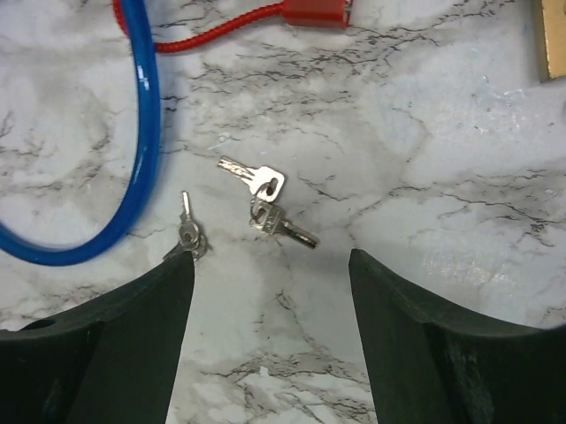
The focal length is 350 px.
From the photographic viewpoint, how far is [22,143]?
0.776 feet

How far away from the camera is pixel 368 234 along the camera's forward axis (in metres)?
0.190

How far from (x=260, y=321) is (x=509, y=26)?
0.202 m

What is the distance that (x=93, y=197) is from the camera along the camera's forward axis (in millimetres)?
229

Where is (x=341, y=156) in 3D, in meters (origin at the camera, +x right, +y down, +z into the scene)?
(0.030, -0.031, 0.187)

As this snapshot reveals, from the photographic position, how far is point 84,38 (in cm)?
21.2

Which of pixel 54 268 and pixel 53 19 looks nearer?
pixel 53 19

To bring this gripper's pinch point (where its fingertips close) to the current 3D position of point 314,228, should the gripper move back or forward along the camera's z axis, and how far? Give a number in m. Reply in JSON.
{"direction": "forward", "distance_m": 0.047}

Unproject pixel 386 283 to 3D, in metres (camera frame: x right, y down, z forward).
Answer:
(0.030, 0.020, 0.101)

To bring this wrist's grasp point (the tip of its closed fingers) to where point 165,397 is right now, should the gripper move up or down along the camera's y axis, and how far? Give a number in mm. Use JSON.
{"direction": "down", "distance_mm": 38}

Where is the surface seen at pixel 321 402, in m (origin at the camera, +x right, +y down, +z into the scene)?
(0.022, 0.116, 0.213)

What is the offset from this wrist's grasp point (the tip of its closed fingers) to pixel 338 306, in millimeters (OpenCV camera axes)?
(37, 34, 51)

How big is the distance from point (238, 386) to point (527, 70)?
23.9 cm

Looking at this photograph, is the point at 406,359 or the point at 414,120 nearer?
the point at 406,359

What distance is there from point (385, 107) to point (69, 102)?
19.7cm

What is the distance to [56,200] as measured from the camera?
237 millimetres

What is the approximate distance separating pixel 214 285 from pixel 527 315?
17.4 centimetres

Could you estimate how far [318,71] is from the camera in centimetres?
18.2

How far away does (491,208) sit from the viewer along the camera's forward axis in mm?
173

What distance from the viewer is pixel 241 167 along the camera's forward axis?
0.201m

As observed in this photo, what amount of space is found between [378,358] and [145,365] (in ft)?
0.214

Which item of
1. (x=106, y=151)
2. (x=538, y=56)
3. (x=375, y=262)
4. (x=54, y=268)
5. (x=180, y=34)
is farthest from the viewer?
(x=54, y=268)

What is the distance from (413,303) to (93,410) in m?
0.075

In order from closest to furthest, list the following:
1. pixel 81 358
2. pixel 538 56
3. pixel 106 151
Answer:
pixel 81 358 → pixel 538 56 → pixel 106 151

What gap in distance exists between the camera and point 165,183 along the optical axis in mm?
215

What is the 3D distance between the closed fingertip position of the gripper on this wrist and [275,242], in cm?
5.5
